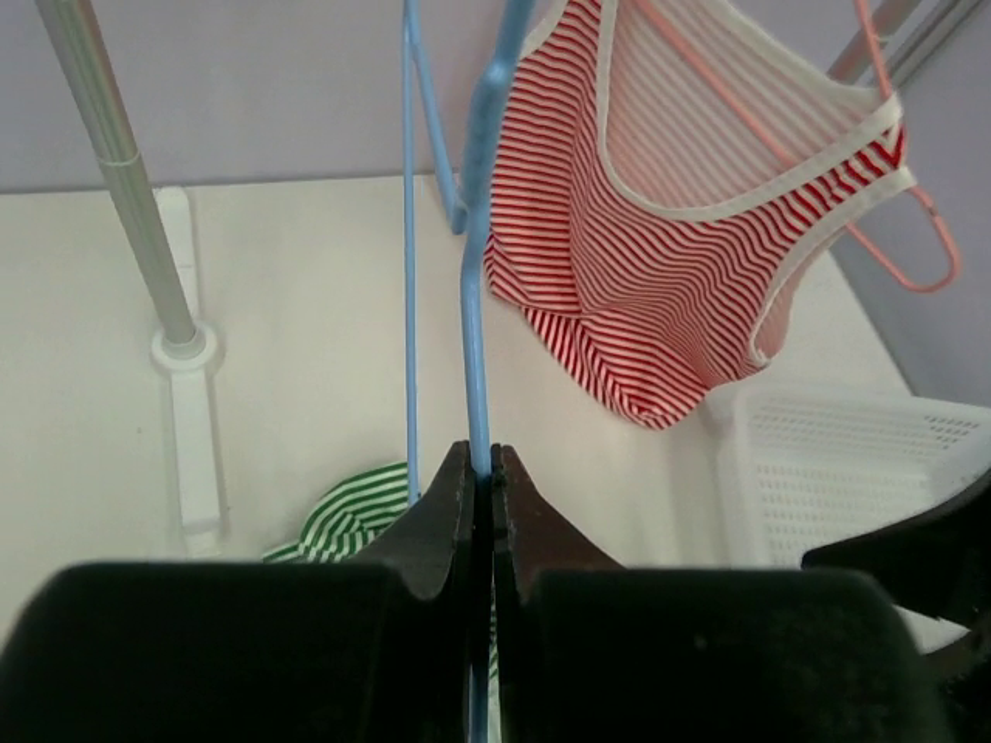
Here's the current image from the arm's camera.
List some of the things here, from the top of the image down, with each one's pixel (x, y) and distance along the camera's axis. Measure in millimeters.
- red striped tank top: [654, 245]; 489 mm
- metal clothes rack: [186, 349]; 531 mm
- white plastic basket: [802, 468]; 658 mm

